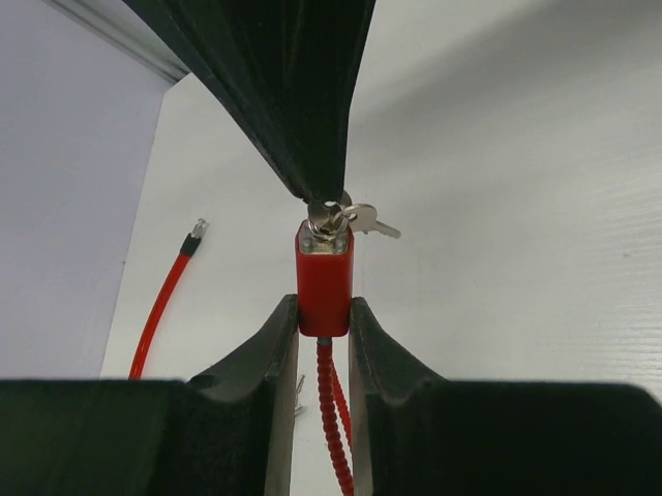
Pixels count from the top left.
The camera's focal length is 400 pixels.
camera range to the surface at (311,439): 306mm
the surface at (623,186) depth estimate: 221mm
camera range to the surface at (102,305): 590mm
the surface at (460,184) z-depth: 286mm
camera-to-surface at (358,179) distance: 352mm
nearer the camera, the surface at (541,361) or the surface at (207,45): the surface at (207,45)
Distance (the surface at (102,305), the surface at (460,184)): 542mm
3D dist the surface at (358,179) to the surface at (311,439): 216mm
